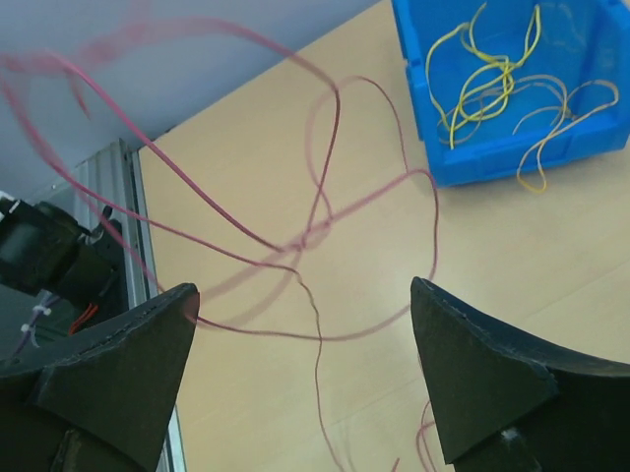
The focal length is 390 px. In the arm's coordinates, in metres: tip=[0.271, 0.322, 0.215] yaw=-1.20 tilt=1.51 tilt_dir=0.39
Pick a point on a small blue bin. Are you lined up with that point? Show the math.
Small blue bin: pixel (585, 39)
Going straight down, the gripper lands at: (392, 403)
Offset right in the image ≈ 0.202 m
Offset up in the image ≈ 0.239 m
Image right, in the arm's axes = (cos(yaw), sin(yaw)) = (cos(-1.20), sin(-1.20)) = (0.362, -0.932)
Image up, in the arm's axes = (-sin(yaw), cos(yaw)) = (0.932, 0.362)
Move = offset right * image right + offset up * image up = 0.202 * (0.362, -0.932) + 0.239 * (0.932, 0.362) = (0.296, -0.102) m
New position = tip + move = (0.271, 0.322) + (0.296, -0.102) = (0.567, 0.220) m
Distance to move = sqrt(0.296^2 + (-0.102)^2) = 0.313 m
Lined up (within 0.02 m)? 0.313 >= 0.02, so no
